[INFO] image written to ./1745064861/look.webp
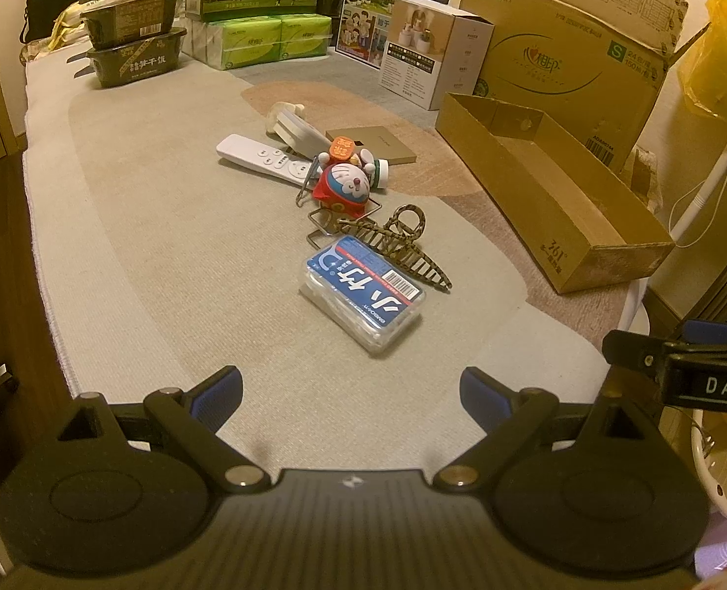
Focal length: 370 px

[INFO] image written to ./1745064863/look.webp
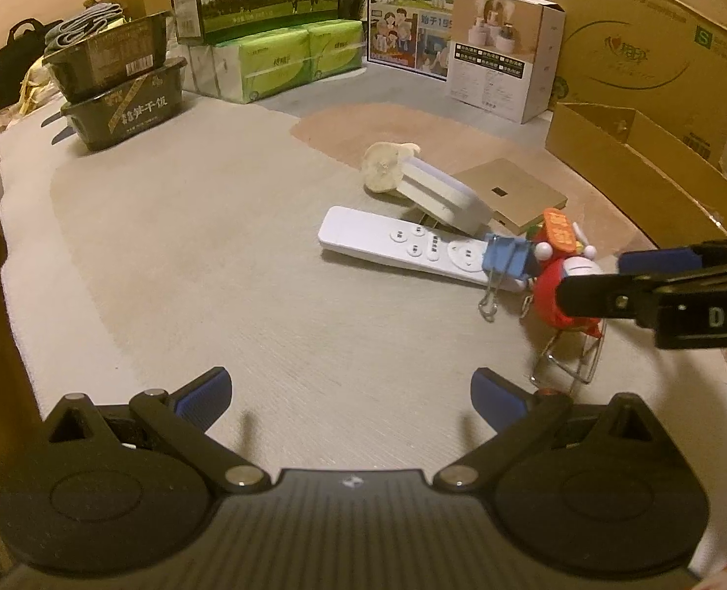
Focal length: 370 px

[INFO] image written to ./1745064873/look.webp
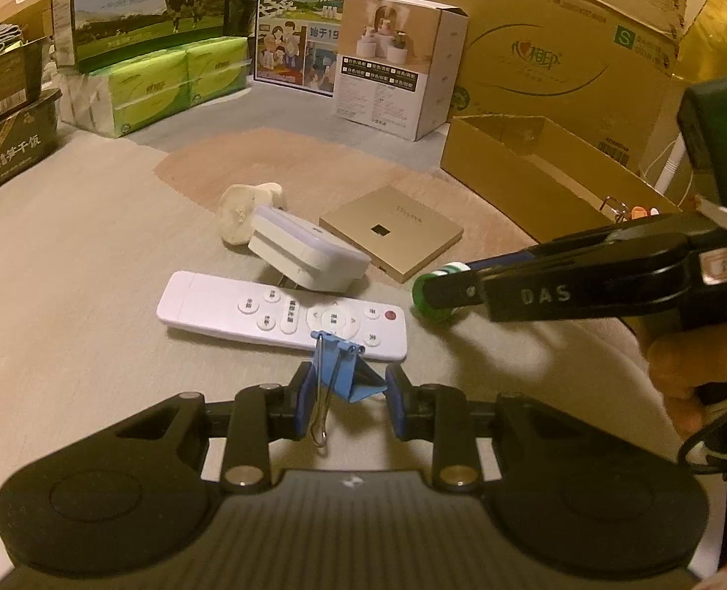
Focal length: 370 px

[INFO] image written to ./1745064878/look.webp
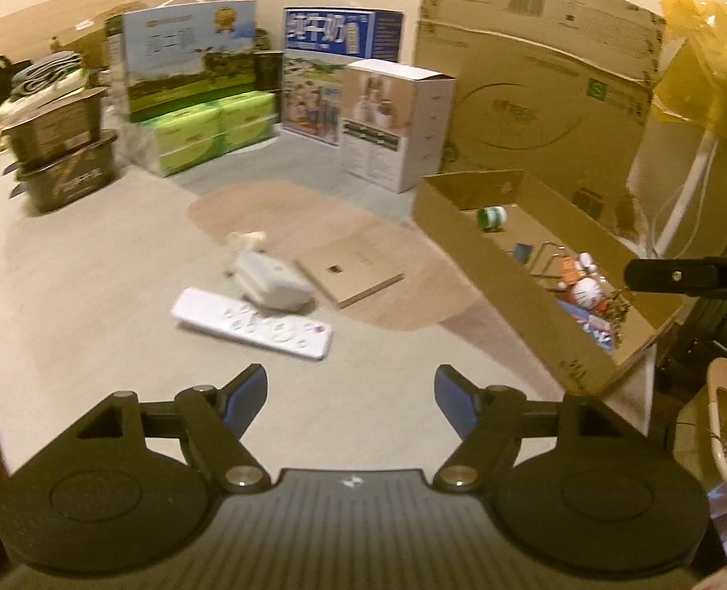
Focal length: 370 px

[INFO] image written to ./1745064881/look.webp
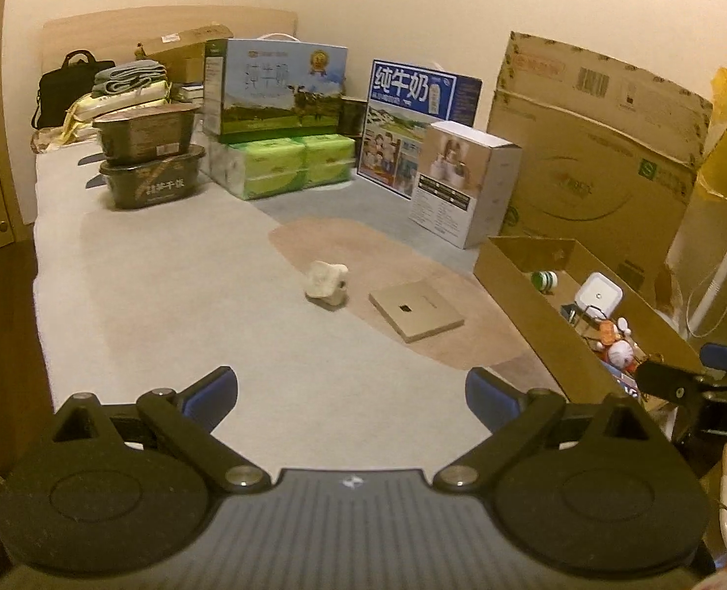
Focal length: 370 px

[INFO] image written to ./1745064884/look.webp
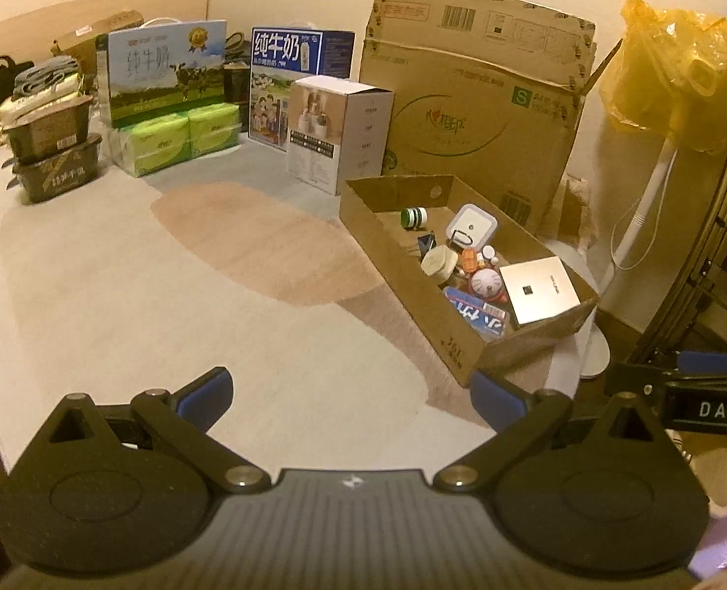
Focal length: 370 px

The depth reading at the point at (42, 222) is 44.5 cm.
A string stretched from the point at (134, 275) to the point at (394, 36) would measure 56.9 cm.
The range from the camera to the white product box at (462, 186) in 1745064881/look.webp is 55.5 cm.
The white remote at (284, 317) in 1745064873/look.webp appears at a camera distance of 20.1 cm.
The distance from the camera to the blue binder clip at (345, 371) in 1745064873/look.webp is 14.7 cm.
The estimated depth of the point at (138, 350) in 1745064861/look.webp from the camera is 22.3 cm.
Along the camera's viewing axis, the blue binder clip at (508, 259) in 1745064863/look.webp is 21.1 cm out.
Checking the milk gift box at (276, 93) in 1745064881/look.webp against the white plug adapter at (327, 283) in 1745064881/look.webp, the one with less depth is the white plug adapter.
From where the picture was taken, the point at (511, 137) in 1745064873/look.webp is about 42.8 cm away.
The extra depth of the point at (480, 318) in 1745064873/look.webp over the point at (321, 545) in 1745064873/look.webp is 19.9 cm.
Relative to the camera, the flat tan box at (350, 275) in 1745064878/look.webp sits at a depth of 38.3 cm.
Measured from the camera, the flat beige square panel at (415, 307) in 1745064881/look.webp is 43.8 cm away.
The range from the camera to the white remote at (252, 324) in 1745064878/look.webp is 31.2 cm.
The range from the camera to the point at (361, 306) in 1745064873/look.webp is 22.1 cm.
